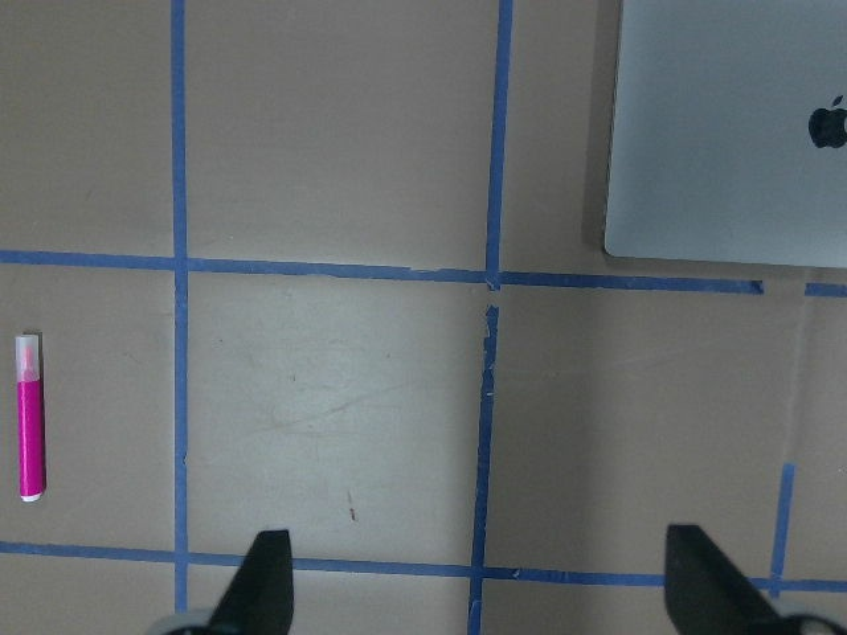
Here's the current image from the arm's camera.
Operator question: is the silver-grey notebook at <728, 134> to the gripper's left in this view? No.
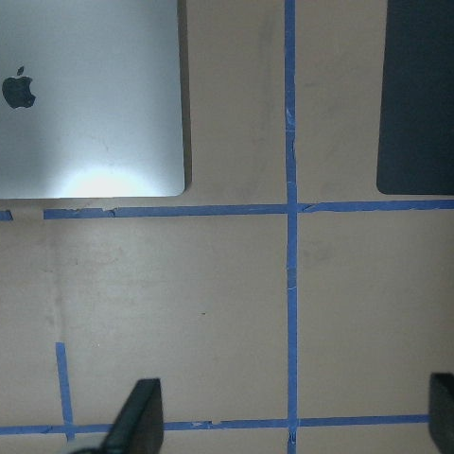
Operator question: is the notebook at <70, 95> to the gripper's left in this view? Yes.
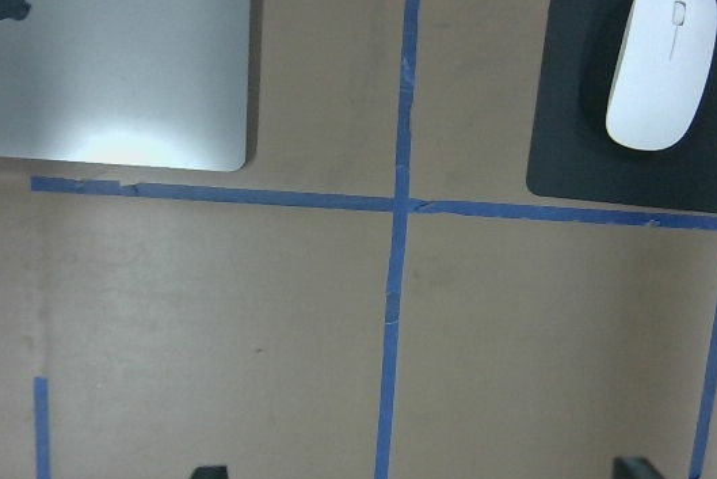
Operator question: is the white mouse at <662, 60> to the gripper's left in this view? No.
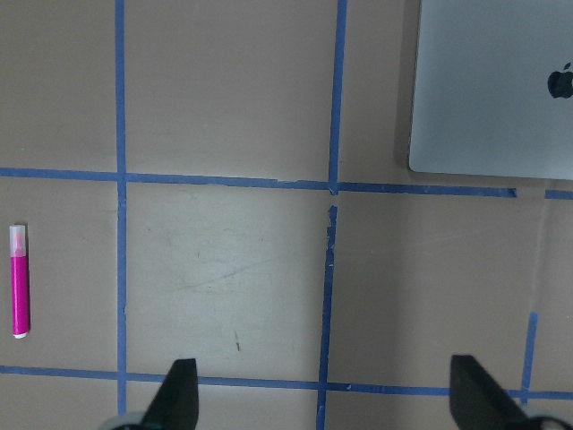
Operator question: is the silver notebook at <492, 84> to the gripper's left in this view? No.
